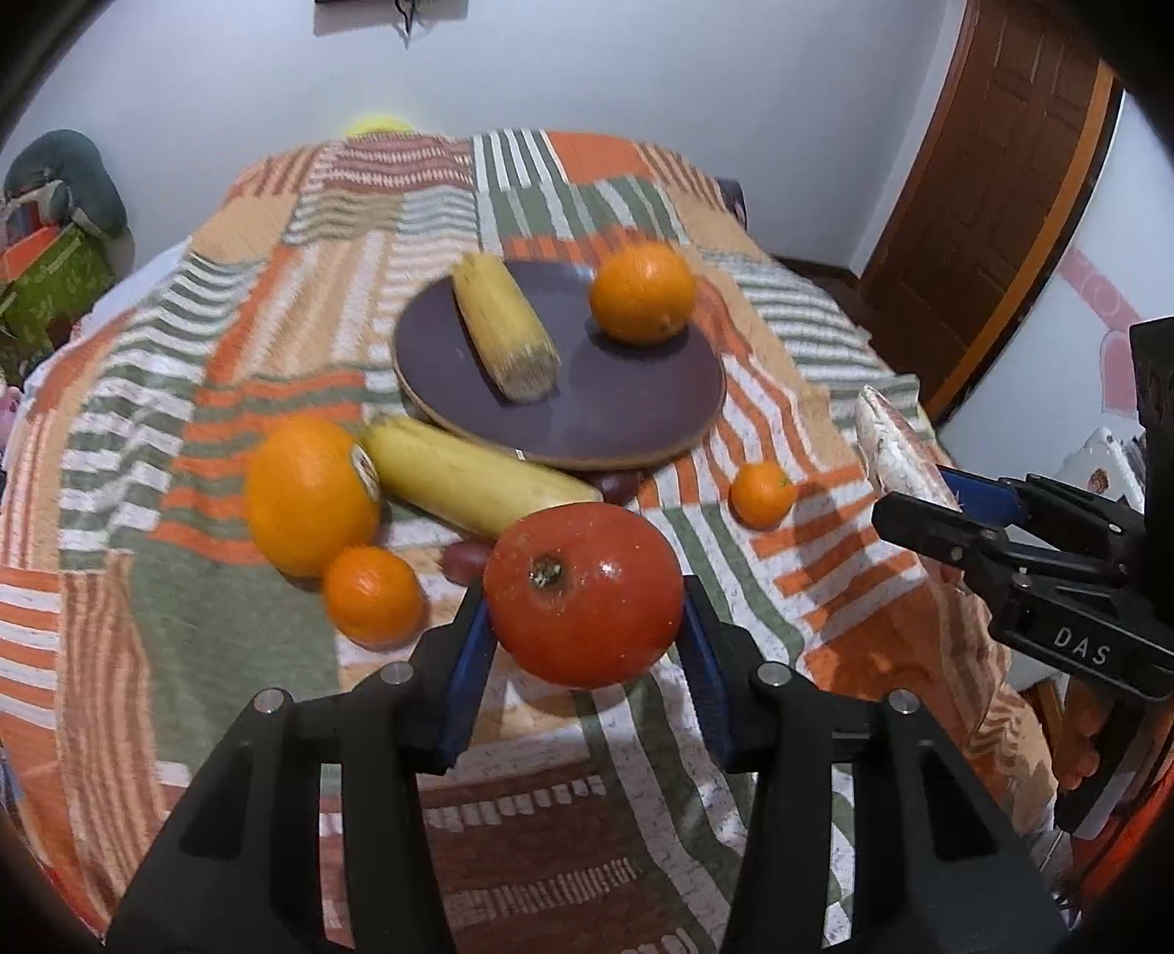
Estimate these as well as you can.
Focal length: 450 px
Q: Find the true width of the shorter corn cob near (505,338).
A: 1.4 inches.
Q: I'm trying to figure out if the red tomato near (584,591) or the long yellow corn cob near (474,477) is closer to the camera. Which?
A: The red tomato.
Q: distance camera the dark purple plate near (639,412)
A: 9.7 inches.
Q: Compare the depth of the shorter corn cob near (505,338) and the small mandarin near (375,596); which is closer to the camera?
A: The small mandarin.
Q: Guess how far the dark reddish fruit near (464,561) is from the lens.
A: 6.6 inches.
Q: Give me the depth of the sticker near (366,470).
A: 6.1 inches.
